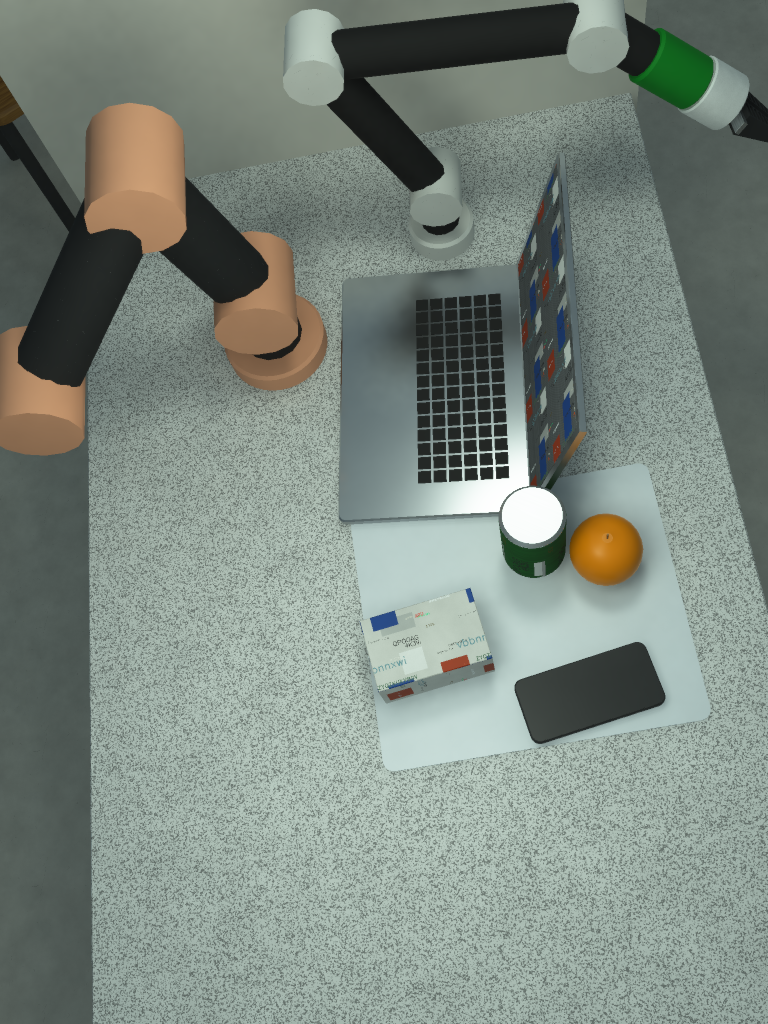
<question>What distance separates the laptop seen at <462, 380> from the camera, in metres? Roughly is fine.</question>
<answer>1.4</answer>
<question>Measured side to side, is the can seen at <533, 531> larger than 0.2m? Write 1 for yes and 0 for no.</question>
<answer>0</answer>
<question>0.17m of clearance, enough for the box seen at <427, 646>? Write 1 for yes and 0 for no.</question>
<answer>1</answer>
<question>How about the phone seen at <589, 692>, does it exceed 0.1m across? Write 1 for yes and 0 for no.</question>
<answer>0</answer>
